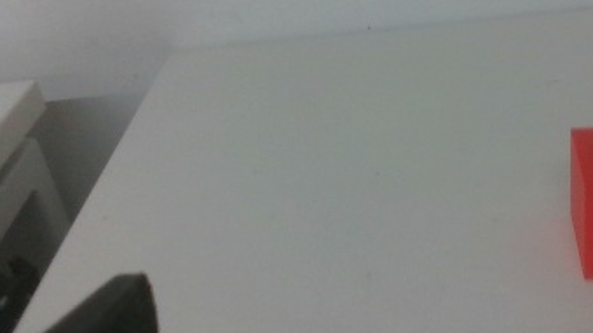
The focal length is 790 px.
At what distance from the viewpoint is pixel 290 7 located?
64.4 cm

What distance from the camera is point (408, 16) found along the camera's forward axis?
63.4 centimetres

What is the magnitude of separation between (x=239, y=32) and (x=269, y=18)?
0.095 feet

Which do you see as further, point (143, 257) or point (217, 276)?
point (143, 257)

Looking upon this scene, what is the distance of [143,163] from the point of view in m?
0.526

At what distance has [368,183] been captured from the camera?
1.492 feet

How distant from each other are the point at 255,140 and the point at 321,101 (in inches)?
2.40

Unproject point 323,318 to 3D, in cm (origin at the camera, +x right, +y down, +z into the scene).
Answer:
(1.3, 6.9, 36.6)

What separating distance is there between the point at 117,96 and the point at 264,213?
306 mm

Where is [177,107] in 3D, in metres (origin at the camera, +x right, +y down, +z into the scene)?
(-0.087, -0.044, 0.593)

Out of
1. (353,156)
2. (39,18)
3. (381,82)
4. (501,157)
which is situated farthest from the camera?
(39,18)

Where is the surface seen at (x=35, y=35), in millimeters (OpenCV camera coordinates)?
(-216, -110, 686)

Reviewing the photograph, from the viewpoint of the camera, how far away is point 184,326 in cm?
38.1

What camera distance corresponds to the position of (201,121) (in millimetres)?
565

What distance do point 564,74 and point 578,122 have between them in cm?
6.8

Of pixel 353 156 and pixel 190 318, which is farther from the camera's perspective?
pixel 353 156

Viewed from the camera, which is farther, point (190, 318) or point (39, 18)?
point (39, 18)

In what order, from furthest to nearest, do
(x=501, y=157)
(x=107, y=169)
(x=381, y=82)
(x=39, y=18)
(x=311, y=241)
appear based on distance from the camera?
(x=39, y=18) → (x=381, y=82) → (x=107, y=169) → (x=501, y=157) → (x=311, y=241)

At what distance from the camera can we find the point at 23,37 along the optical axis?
0.688 m

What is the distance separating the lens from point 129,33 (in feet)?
2.213

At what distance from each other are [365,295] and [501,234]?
0.077 metres

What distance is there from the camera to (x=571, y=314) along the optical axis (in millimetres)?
336

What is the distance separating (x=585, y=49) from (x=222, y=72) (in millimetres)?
279
